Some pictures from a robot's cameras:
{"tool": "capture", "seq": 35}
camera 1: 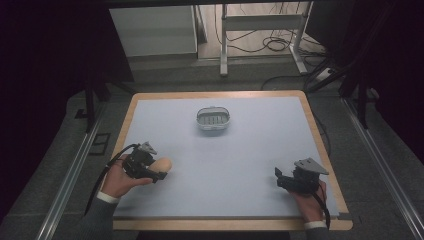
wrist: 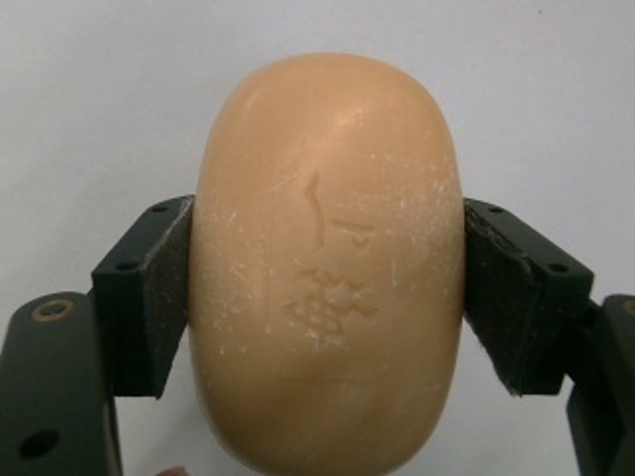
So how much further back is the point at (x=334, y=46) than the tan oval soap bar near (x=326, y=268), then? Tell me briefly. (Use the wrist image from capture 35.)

That's about 9.2 centimeters.

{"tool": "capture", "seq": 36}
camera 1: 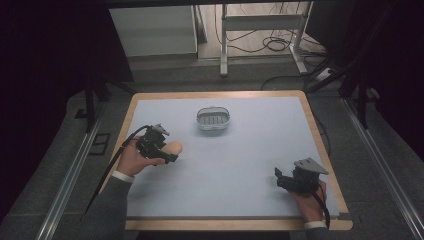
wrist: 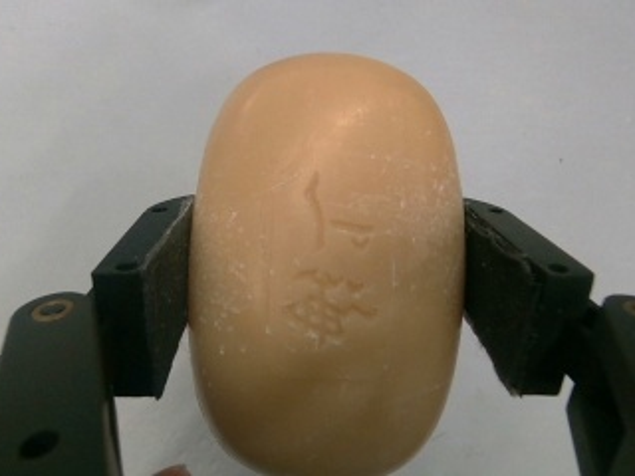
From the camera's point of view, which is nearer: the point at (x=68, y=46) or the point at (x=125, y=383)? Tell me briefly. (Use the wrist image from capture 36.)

Looks like the point at (x=125, y=383).

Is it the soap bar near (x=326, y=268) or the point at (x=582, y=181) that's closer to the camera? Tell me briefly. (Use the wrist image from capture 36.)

The soap bar near (x=326, y=268).

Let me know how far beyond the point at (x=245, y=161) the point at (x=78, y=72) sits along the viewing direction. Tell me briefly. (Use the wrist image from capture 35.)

Just about 7.3 centimeters.

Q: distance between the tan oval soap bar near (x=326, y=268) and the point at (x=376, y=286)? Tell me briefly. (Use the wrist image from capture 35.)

Close to 1.0 centimeters.

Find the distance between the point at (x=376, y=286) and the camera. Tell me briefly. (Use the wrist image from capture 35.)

I'd say 8.1 centimeters.

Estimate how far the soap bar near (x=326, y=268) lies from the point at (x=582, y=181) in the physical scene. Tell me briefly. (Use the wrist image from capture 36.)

Around 16.5 centimeters, point to point.

